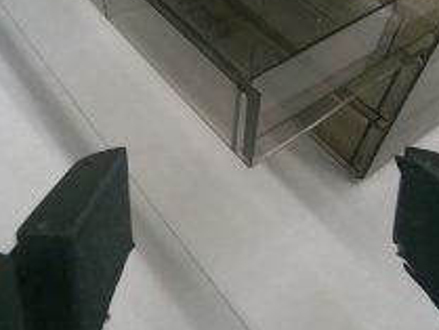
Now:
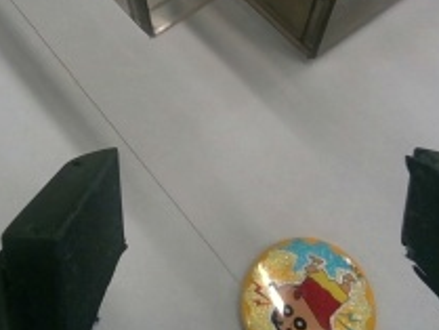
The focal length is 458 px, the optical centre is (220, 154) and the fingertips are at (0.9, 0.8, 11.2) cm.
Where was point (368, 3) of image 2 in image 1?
[412, 131]
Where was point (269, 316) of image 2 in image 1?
out of view
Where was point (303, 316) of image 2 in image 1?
out of view
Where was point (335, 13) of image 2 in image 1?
[387, 141]
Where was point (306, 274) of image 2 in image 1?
out of view
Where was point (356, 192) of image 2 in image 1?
[411, 310]
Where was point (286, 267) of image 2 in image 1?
out of view
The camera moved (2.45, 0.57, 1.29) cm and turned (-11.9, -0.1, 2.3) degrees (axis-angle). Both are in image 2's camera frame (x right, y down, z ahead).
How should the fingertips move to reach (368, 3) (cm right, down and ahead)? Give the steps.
In image 1: (412, 131)
Lens distortion: small
Corrected for the turn = (412, 131) rotated by (11.9, 0.1, -2.3) degrees = (417, 25)
Parallax in x = 417 - 368 = 49 px
Pixels from centre = 417 - 220 = 197 px
Depth = (focal length * move right - pixels from centre * move ahead) / parallax = (458 * 2.45 - 197 * 1.29) / 49 = (1122.1 - 254.13) / 49 = 867.97 / 49 = 17.7 cm
Right of the camera = (x - centre x) * depth / focal length = (368 - 220) * 17.7 / 458 = 5.7 cm
Down from the camera = (y - centre y) * depth / focal length = (3 - 154) * 17.7 / 458 = -5.8 cm
From the fingertips = (right, down, depth) - fingertips = (5.7, -5.8, 17.7) - (0.9, 0.8, 11.2) = (4.8, -6.6, 6.5) cm
Would closing now pinch that exact spot? no
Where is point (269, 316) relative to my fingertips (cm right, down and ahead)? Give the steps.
In image 1: out of view, so can't triangulate
Depth by eye: about 14.2 cm
Right of the camera = (x - centre x) * depth / focal length = (269 - 220) * 14.2 / 458 = 1.5 cm
Down from the camera = (y - centre y) * depth / focal length = (316 - 154) * 14.2 / 458 = 5.0 cm
From the fingertips = (right, down, depth) - fingertips = (1.5, 5.0, 14.2) - (0.9, 0.8, 11.2) = (0.6, 4.2, 3.0) cm
Would closing now pinch that exact spot? no
